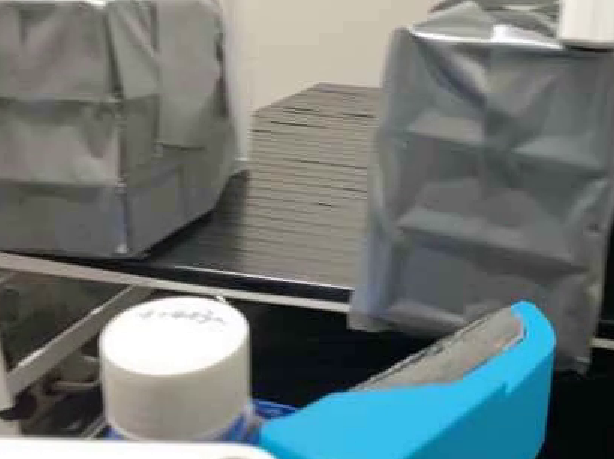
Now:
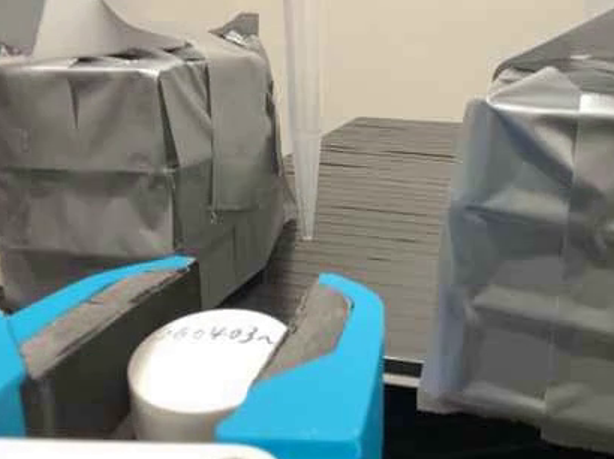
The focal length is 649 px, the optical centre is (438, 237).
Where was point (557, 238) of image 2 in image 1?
[474, 161]
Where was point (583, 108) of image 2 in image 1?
[496, 38]
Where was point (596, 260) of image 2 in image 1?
[508, 182]
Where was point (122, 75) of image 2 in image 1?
[68, 5]
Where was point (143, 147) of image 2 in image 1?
[89, 76]
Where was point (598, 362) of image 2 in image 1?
[511, 278]
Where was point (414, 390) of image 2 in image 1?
[344, 315]
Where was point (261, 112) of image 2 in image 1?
[209, 55]
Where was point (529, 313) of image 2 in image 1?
[449, 232]
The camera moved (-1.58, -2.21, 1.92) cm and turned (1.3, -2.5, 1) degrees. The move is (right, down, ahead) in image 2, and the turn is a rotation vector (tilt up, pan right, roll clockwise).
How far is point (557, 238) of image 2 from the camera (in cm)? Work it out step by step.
Same point in image 1: (474, 161)
Lens distortion: small
Without the rotation = (474, 161) rotated by (-1.3, 2.5, -1) degrees = (501, 175)
Shift in y = 175 - 238 = -63 px
Pixels from centre = 175 - 237 = -62 px
Depth = (focal length * move down - pixels from centre * move ahead) / shift = (649 * (-2.21) - (-62) * 1.92) / (-63) = (-1434.29 - (-119.04)) / (-63) = -1315.25 / (-63) = 20.9 cm
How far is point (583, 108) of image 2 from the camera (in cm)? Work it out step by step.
Same point in image 1: (496, 38)
Lens distortion: small
Without the rotation = (496, 38) rotated by (-1.3, 2.5, -1) degrees = (521, 52)
Shift in x = 521 - 583 = -62 px
Pixels from centre = 521 - 438 = 83 px
Depth = (focal length * move right - pixels from centre * move ahead) / shift = (649 * (-1.58) - 83 * 1.92) / (-62) = (-1025.42 - 159.36) / (-62) = -1184.78 / (-62) = 19.1 cm
